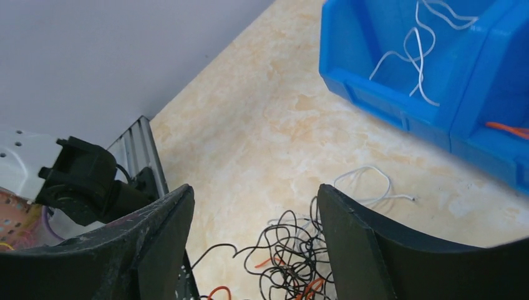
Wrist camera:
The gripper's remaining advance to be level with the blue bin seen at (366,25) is 8 inches.
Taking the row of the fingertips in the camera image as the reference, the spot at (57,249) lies below it.
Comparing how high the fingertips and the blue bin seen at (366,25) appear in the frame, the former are lower.
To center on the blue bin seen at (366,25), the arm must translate right.
